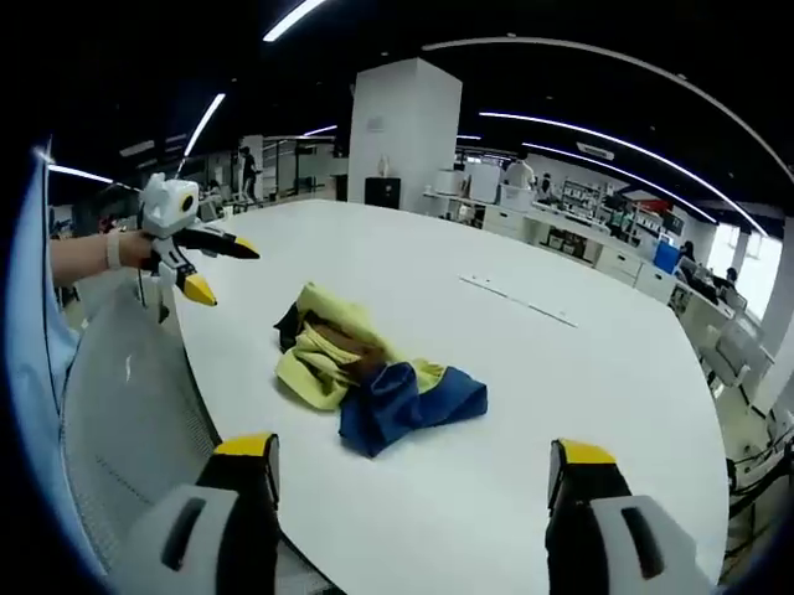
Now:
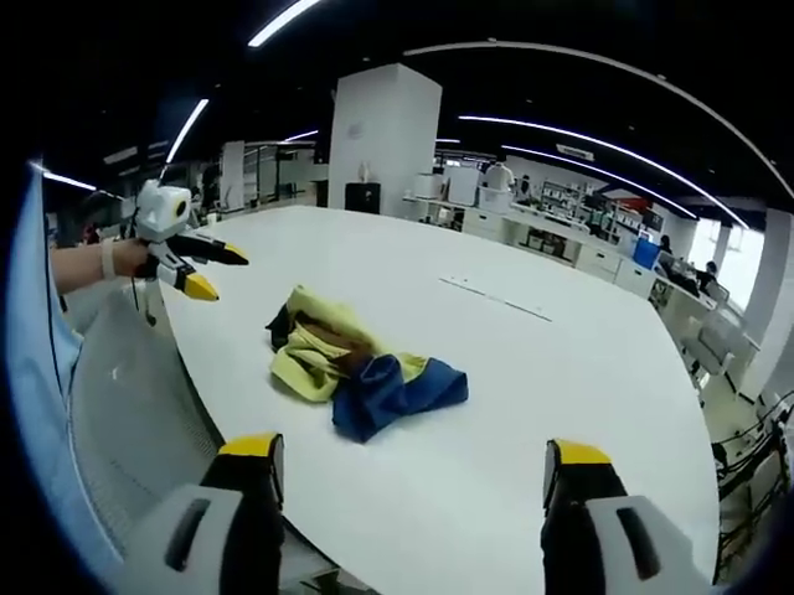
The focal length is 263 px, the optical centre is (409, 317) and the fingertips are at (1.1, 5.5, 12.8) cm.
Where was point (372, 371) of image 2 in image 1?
[384, 381]
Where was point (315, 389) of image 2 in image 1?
[323, 396]
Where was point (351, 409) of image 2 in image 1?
[360, 420]
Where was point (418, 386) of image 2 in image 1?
[434, 397]
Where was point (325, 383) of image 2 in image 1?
[334, 390]
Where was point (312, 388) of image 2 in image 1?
[319, 395]
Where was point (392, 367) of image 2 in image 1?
[407, 376]
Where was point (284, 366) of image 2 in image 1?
[291, 369]
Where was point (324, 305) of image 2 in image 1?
[335, 305]
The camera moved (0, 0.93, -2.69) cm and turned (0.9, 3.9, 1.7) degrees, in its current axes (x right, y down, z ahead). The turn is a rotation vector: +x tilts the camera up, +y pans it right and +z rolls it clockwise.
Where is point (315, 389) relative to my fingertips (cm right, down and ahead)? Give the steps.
In image 1: (323, 396)
Lens distortion: small
Without the rotation = (323, 396) rotated by (-0.9, -3.9, -1.7) degrees = (305, 405)
Shift in y = 405 - 389 = 16 px
Pixels from centre = 405 - 317 = 88 px
Depth = (focal length * move down - pixels from centre * move ahead) / shift = (263 * 0.93 - 88 * (-2.69)) / 16 = (244.59 - (-236.72)) / 16 = 481.31 / 16 = 30.1 cm
Right of the camera: about -11.6 cm
Down from the camera: about 9.0 cm
Offset = (right, down, depth) - fingertips = (-11.6, 9.0, 30.1) - (1.1, 5.5, 12.8) = (-12.7, 3.5, 17.3) cm
Between the fingers? no
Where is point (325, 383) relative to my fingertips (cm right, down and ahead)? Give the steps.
In image 1: (334, 390)
Lens distortion: small
Without the rotation = (334, 390) rotated by (-0.9, -3.9, -1.7) degrees = (316, 399)
Shift in y = 399 - 383 = 16 px
Pixels from centre = 399 - 317 = 82 px
Depth = (focal length * move down - pixels from centre * move ahead) / shift = (263 * 0.93 - 82 * (-2.69)) / 16 = (244.59 - (-220.58)) / 16 = 465.17 / 16 = 29.1 cm
Right of the camera: about -9.9 cm
Down from the camera: about 7.8 cm
Offset = (right, down, depth) - fingertips = (-9.9, 7.8, 29.1) - (1.1, 5.5, 12.8) = (-11.0, 2.3, 16.3) cm
Between the fingers? no
